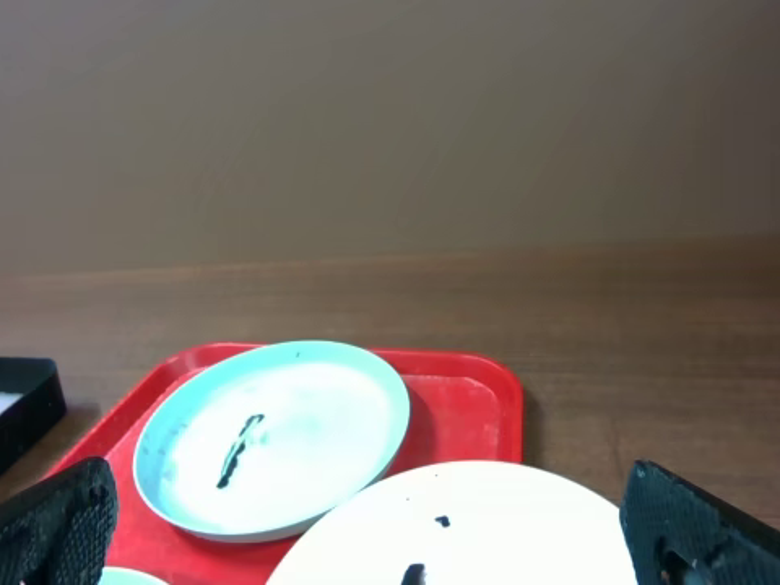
**Question:** the 3d offset from hand to the white plate seen at column 486, row 520 in hand frame
Answer in inches. Count right and down and forward as positive.
**Answer:** 2.4, 6.0, 5.0

